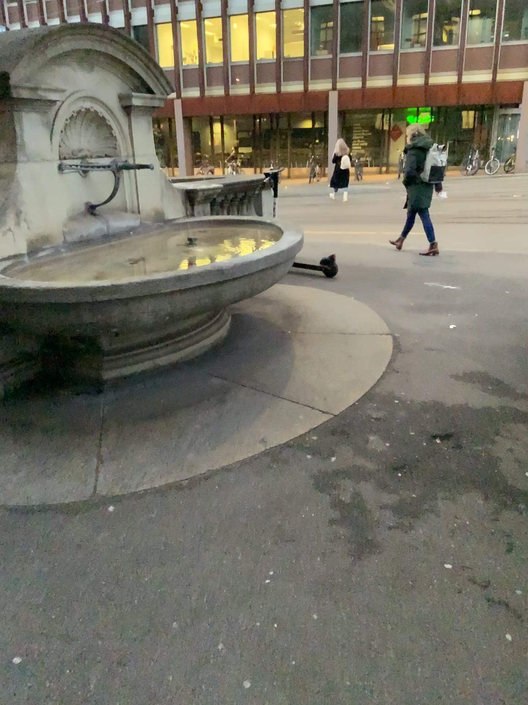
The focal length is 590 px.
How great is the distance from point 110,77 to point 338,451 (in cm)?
321

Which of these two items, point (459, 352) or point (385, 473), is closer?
point (385, 473)

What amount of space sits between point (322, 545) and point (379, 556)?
218mm

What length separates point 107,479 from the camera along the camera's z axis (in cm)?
270

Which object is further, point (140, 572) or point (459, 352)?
point (459, 352)

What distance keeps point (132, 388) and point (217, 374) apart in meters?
0.56

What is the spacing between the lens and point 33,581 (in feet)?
6.82

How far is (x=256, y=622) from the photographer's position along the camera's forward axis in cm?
187

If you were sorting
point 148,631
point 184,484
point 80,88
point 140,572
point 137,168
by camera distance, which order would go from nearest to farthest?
point 148,631
point 140,572
point 184,484
point 80,88
point 137,168

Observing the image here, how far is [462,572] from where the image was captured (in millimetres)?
2064

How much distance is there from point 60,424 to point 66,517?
91cm

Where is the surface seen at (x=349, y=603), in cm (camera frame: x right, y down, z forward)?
(29, 86, 194)

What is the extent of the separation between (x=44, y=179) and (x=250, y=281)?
1.50 meters

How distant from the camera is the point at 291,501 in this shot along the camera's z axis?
251 centimetres

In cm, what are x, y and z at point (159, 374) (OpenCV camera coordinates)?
(-69, 20, 389)

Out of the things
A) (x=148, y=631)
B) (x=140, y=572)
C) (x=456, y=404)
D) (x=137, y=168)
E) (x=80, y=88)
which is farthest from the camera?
(x=137, y=168)

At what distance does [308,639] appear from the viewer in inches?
71.2

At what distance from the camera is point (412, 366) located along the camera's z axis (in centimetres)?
399

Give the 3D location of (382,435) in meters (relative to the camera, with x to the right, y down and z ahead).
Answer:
(0.63, 0.47, 3.07)

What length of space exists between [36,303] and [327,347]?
6.94ft

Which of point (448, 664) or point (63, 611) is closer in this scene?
point (448, 664)

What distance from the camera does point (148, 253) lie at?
14.3 feet

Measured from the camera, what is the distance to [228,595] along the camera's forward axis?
6.53 feet
